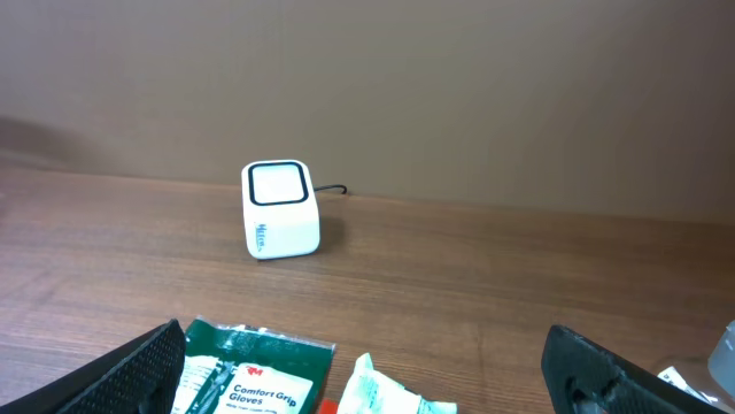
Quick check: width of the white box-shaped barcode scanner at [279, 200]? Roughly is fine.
About 9 centimetres across.
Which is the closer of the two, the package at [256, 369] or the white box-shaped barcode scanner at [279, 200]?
Looks like the package.
